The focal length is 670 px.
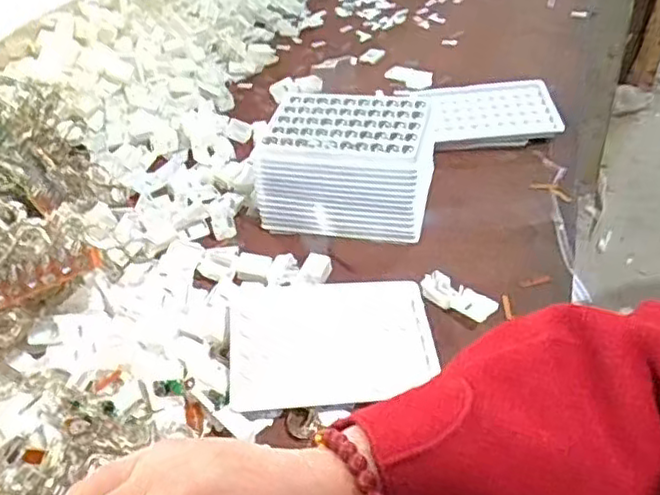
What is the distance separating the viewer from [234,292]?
48.4 cm

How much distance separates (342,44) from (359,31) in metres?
0.04

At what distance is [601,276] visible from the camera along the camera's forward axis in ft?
5.12

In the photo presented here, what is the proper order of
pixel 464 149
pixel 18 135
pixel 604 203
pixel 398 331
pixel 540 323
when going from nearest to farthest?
pixel 540 323 → pixel 398 331 → pixel 18 135 → pixel 464 149 → pixel 604 203

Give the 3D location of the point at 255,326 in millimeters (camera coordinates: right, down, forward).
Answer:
(-49, 52, 443)

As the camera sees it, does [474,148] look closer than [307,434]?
No

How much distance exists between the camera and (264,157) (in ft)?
1.68

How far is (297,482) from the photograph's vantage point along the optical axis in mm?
258

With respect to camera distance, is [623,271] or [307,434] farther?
[623,271]

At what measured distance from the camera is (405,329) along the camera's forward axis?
1.471 feet

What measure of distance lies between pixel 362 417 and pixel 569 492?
3.77 inches

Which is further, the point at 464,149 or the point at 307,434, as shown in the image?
the point at 464,149

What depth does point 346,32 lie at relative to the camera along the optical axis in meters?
0.85

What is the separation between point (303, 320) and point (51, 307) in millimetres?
167

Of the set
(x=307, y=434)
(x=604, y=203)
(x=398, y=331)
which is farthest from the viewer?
(x=604, y=203)

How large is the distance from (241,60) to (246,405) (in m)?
0.48

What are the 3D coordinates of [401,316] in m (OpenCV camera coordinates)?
(0.049, 0.047, 0.454)

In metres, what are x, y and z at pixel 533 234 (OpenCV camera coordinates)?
(0.158, -0.010, 0.516)

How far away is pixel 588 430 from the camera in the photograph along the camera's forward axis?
297 mm

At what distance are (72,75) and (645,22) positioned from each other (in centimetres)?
194.9

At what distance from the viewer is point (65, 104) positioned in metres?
0.68

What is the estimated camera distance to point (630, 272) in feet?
5.10

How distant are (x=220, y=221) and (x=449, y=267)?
0.19 meters
